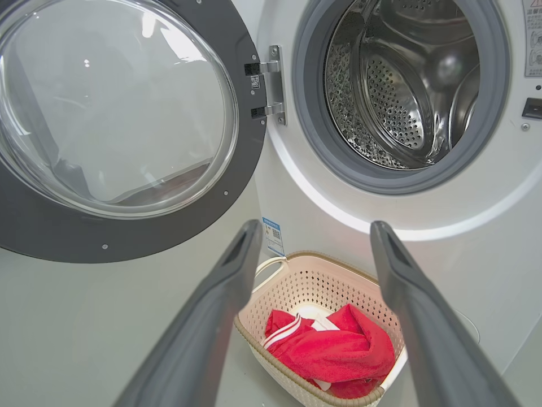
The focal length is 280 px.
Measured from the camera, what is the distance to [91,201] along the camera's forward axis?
379 mm

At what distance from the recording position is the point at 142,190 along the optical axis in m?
0.408

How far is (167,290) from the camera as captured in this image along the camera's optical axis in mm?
722

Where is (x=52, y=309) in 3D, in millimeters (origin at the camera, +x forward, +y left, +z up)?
(700, 529, -258)

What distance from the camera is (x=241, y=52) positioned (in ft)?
1.494

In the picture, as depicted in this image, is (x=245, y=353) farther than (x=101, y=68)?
Yes

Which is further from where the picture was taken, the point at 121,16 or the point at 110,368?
the point at 110,368

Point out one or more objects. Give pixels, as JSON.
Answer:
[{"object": "steel drum", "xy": [401, 91]}]

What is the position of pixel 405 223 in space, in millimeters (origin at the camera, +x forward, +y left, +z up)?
(432, -222, -31)

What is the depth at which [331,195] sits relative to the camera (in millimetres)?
522

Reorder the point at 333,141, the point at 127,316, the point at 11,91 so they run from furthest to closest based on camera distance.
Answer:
the point at 127,316 > the point at 333,141 > the point at 11,91

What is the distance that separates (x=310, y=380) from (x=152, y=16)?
542 millimetres

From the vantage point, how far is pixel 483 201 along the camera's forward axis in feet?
1.098

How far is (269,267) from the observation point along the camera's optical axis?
0.547m

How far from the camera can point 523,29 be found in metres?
0.254

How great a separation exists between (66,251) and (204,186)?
0.197 meters

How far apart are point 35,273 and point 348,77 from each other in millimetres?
977

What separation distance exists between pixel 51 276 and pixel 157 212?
63.3 centimetres
